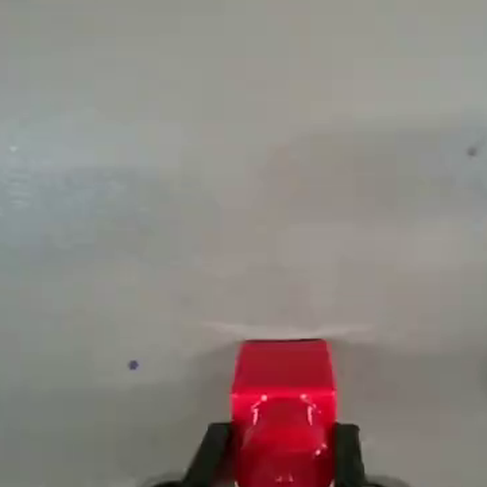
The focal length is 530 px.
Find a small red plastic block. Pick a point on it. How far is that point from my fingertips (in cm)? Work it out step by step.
Where the fingertips would meet: at (284, 451), depth: about 15.6 cm
Small red plastic block: at (282, 404), depth: about 14.6 cm
Forward = object depth - fingertip depth = 14.6 - 15.6 = -1.0 cm
Right of the fingertips: about 0.0 cm
Down from the fingertips: about -1.6 cm
Straight-line distance = sqrt(forward^2 + right^2 + down^2) = sqrt((-1.0)^2 + 0.0^2 + (-1.6)^2) = 1.9 cm
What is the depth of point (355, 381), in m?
0.19
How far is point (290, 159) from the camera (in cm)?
17.1
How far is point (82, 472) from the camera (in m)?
0.19
